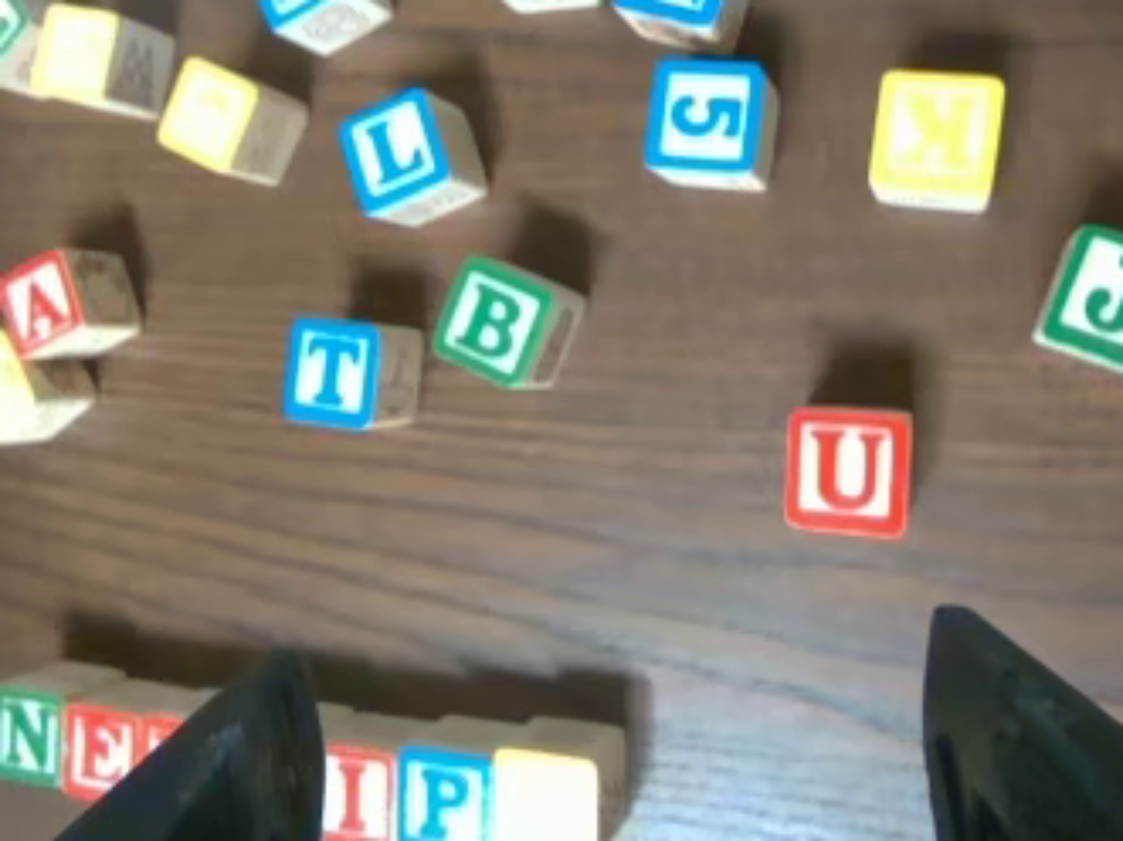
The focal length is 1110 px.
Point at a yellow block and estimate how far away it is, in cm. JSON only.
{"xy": [941, 110], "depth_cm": 27.8}
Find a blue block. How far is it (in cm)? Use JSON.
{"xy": [449, 798], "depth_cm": 31.2}
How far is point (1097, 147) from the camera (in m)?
0.294
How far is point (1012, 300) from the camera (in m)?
0.299
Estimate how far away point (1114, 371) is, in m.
0.290
